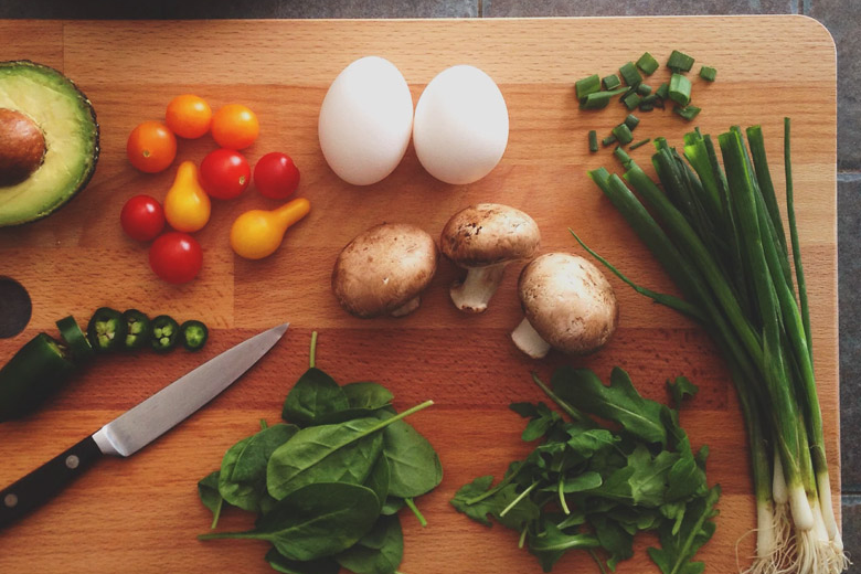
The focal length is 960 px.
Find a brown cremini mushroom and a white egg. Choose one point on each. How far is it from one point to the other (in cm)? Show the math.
Brown cremini mushroom: at (486, 250), depth ~ 42.3 cm
White egg: at (365, 120), depth ~ 42.4 cm
Difference in the image plane ~ 7.8 cm
Depth difference = 42.4 - 42.3 = 0.1 cm
Distance = sqrt(difference in the image plane**2 + depth difference**2) = sqrt(7.8**2 + 0.1**2) = 7.8 cm
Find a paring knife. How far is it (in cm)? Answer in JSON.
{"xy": [104, 443], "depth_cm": 45.3}
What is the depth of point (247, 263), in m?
0.46
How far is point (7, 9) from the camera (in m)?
0.48
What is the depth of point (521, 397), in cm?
46.5
